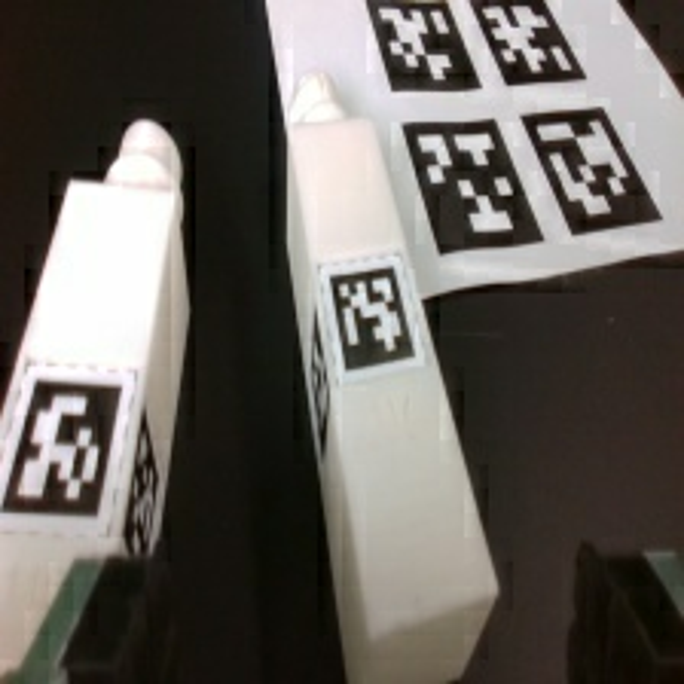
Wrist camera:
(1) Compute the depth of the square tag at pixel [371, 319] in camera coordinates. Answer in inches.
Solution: Estimated at 5.3 in.
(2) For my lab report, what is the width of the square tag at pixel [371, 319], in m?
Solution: I'd say 0.025 m.
